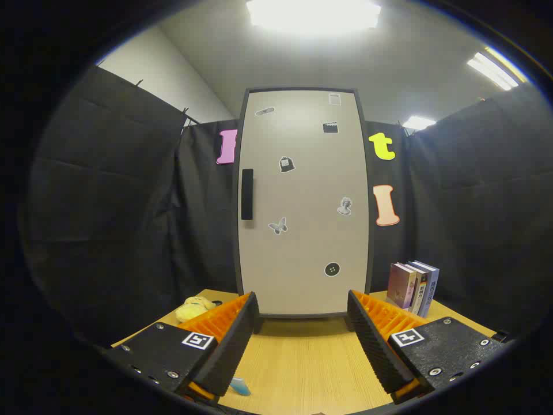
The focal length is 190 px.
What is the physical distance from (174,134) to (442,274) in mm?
2087

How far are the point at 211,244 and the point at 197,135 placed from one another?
0.84 metres

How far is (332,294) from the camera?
42.3cm

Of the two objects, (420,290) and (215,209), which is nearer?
(420,290)

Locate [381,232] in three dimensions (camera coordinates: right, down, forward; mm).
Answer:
(670, 183, 1069)

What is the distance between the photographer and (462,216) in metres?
0.72

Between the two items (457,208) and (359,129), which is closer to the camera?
(359,129)

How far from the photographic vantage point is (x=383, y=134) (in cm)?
118.5

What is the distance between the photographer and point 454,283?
2.071 feet

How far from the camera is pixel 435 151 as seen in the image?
1.01 m

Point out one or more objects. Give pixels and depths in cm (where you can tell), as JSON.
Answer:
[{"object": "plush toy", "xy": [193, 308]}, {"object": "desk", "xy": [300, 357]}, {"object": "closed cabinet door", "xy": [303, 202], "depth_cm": 45.5}, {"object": "narrow handle", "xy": [246, 194], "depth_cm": 45.9}]

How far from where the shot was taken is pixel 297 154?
0.47m

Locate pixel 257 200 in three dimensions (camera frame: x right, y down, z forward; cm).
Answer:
(-4.7, -2.1, 46.6)

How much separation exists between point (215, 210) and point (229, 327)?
1.05 m

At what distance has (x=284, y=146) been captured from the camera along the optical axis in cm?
47.2

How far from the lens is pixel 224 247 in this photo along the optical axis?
1.06m

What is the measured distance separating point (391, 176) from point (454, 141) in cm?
64.4
